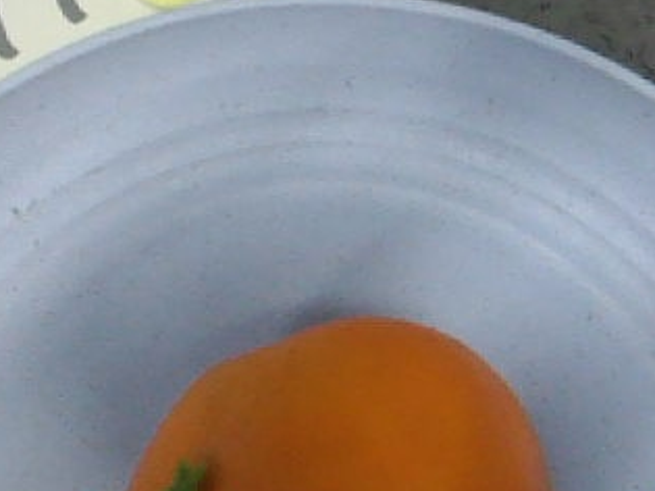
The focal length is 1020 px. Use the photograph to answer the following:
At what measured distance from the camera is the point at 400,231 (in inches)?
8.53

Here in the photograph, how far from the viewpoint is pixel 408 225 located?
0.710 ft

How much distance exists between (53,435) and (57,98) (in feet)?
0.222

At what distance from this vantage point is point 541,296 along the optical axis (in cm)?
21.4

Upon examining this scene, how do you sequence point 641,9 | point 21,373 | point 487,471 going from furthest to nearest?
point 641,9
point 21,373
point 487,471

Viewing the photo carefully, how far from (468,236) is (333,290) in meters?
0.031

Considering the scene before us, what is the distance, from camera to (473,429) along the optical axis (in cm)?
14.6

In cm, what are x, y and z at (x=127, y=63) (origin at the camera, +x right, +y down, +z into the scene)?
(-3.9, -3.5, 19.9)

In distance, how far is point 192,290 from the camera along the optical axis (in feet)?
0.706

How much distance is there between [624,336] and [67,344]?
0.378 ft

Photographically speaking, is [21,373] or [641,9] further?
[641,9]

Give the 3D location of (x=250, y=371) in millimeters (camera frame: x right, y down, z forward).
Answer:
(-12, 19, 157)

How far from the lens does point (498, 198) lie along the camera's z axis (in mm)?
215

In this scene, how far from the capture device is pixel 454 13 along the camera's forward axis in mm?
200

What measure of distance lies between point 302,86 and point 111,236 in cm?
5.0

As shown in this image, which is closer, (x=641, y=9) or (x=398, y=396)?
(x=398, y=396)

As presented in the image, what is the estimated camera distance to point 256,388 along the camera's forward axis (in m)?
0.152

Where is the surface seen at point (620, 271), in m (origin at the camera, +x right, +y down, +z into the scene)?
(0.061, 0.005, 0.211)

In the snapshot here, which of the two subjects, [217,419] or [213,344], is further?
[213,344]

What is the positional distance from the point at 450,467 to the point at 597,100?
94 millimetres

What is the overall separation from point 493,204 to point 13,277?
0.100 meters

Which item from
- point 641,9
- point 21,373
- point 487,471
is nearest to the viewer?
point 487,471

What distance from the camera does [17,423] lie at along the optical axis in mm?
208
